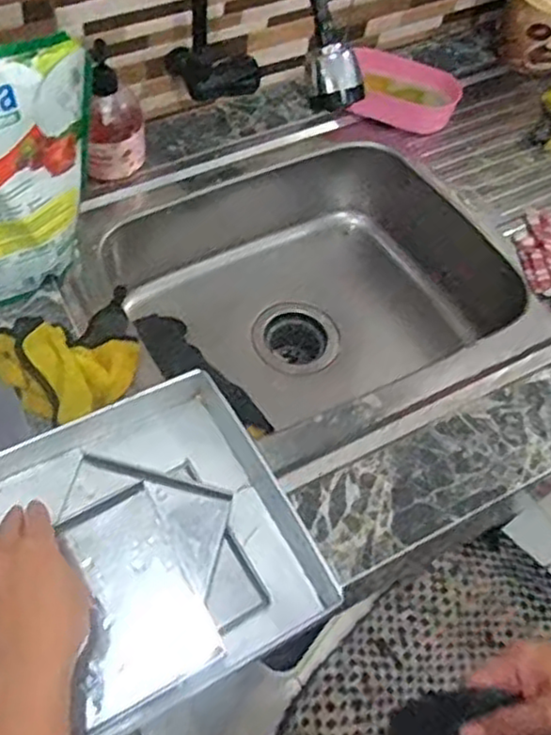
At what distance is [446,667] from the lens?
1.351m

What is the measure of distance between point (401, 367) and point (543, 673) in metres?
0.532

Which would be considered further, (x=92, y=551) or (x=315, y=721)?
(x=315, y=721)

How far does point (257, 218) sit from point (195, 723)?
2.710ft

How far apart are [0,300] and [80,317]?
3.35 inches

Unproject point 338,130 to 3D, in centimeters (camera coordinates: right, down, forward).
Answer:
(8.5, -32.1, 92.5)

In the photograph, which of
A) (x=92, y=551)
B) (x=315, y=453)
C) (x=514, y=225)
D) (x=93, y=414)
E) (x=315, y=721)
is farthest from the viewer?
(x=315, y=721)

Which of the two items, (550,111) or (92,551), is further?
(550,111)

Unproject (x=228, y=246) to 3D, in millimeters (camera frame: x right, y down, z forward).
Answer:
(-68, -177, 999)

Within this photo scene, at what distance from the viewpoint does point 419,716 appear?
129.3 centimetres

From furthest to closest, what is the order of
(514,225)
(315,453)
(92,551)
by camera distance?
(514,225)
(315,453)
(92,551)

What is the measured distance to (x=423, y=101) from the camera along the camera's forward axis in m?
0.934

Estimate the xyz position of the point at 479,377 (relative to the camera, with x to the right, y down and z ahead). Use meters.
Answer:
(0.203, 0.007, 0.737)

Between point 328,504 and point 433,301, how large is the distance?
0.418 metres

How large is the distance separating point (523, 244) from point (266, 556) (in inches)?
18.73

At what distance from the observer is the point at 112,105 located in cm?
75.2

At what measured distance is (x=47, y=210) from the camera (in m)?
0.655

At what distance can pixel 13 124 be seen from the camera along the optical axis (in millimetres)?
571

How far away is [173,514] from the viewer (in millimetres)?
567

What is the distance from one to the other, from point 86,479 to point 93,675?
0.142 meters

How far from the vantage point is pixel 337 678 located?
1299 millimetres

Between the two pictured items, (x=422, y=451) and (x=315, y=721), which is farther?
(x=315, y=721)

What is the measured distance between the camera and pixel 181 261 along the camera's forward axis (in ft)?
3.198
